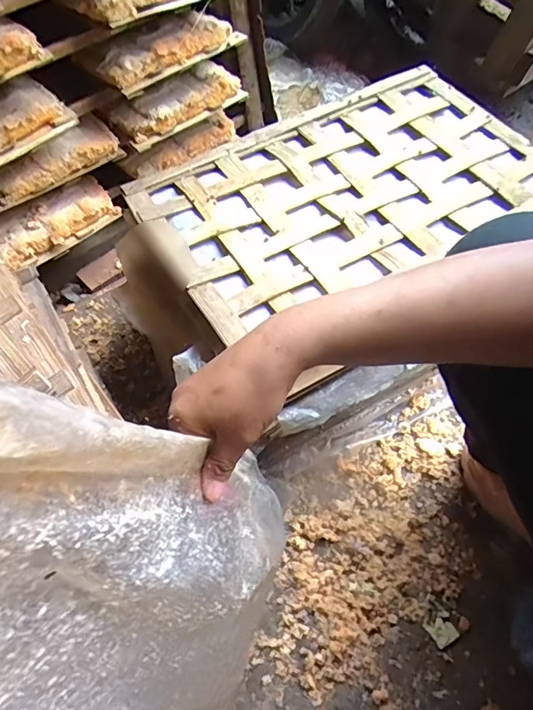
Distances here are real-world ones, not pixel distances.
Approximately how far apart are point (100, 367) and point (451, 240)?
22.51 inches

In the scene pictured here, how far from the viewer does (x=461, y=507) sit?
644 millimetres

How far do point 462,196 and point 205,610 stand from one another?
57.7 cm

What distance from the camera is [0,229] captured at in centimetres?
76.0

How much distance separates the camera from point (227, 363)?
302mm

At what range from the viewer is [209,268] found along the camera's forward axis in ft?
1.90

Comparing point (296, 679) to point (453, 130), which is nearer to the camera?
point (296, 679)

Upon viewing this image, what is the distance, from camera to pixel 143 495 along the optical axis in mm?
263

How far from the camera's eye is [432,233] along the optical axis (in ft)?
1.97

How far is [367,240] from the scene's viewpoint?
0.60 meters

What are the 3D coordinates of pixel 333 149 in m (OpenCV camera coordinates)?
(0.100, -0.308, 0.703)

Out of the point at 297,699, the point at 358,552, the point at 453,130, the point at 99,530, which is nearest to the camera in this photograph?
the point at 99,530

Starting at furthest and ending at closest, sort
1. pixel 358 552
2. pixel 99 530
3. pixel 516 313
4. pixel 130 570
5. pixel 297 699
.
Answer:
pixel 358 552
pixel 297 699
pixel 516 313
pixel 130 570
pixel 99 530

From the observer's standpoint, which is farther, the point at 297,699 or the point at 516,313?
the point at 297,699

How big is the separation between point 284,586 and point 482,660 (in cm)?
24.2

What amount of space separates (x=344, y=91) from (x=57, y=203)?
796mm

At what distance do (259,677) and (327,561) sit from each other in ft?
0.50

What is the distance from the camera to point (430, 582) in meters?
0.60

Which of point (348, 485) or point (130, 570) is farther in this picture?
point (348, 485)

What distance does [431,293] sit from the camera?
0.953 feet

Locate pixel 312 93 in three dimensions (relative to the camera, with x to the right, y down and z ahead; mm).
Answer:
(118, -680, 1222)

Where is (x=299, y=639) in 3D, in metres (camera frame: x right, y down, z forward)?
(0.040, 0.345, 0.569)

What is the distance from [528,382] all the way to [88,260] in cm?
78.4
